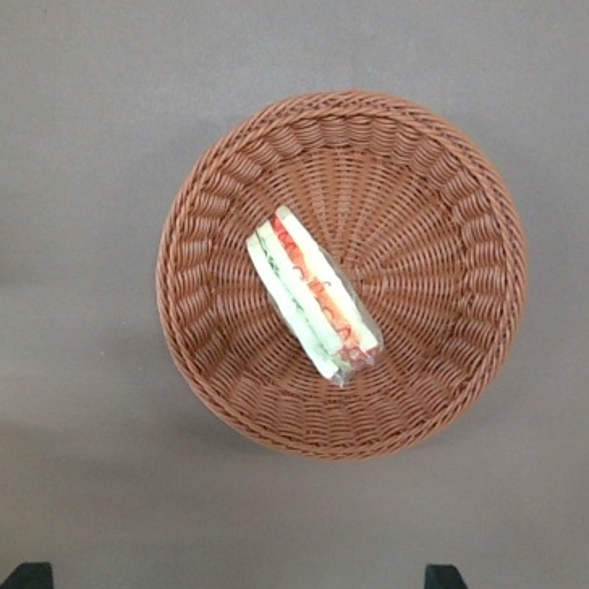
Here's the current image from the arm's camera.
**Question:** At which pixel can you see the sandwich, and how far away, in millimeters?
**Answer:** (316, 293), 458 mm

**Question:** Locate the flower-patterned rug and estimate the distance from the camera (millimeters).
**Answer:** I can't spot any flower-patterned rug.

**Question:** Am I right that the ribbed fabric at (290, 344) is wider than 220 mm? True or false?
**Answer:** I can't spot any ribbed fabric.

